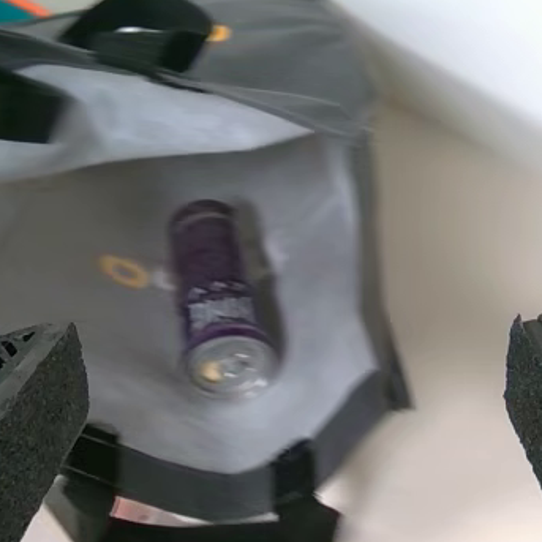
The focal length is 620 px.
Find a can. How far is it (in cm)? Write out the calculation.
Pixel: (229, 356)
Endpoints: (179, 311), (253, 290)
Apparent span = sqrt((253 - 179)**2 + (311 - 290)**2) = 77 px
True span ~ 4.8 cm
Distance = focal length * true span / apparent span = 620 * 4.8 / 77 = 38.6 cm
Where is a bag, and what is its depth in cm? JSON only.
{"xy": [225, 92], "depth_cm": 25.7}
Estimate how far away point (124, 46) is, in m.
0.247
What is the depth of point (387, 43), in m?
0.525
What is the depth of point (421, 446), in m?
0.404
